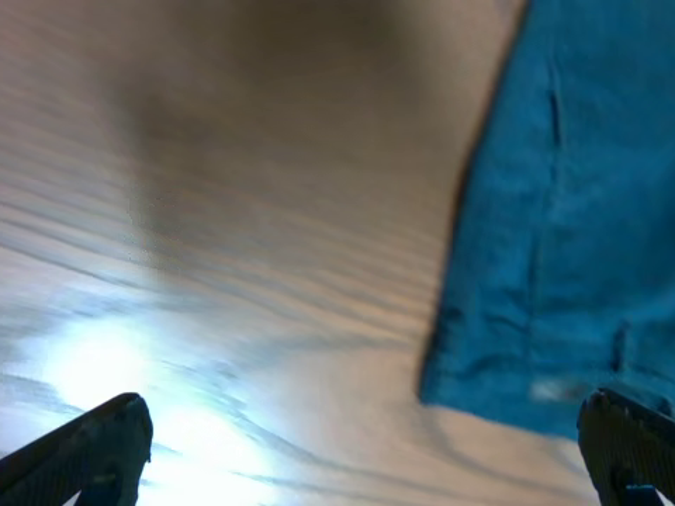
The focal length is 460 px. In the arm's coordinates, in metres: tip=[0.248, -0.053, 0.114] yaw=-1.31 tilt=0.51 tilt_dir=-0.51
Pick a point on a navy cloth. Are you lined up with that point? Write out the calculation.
Navy cloth: pixel (630, 266)
Spot straight below the gripper: (264, 300)
Error right in the picture ≈ 0.229 m
Error up in the picture ≈ 0.009 m
Picture right, in the arm's axes = (cos(yaw), sin(yaw)) = (cos(-1.31), sin(-1.31)) = (0.258, -0.966)
Picture up, in the arm's axes = (-sin(yaw), cos(yaw)) = (0.966, 0.258)
Move = error right * picture right + error up * picture up = 0.229 * (0.258, -0.966) + 0.009 * (0.966, 0.258) = (0.068, -0.219) m
New position = tip + move = (0.248, -0.053) + (0.068, -0.219) = (0.316, -0.272) m
Distance to move = sqrt(0.068^2 + (-0.219)^2) = 0.229 m
Lined up (within 0.02 m)? 0.229 >= 0.02, so no
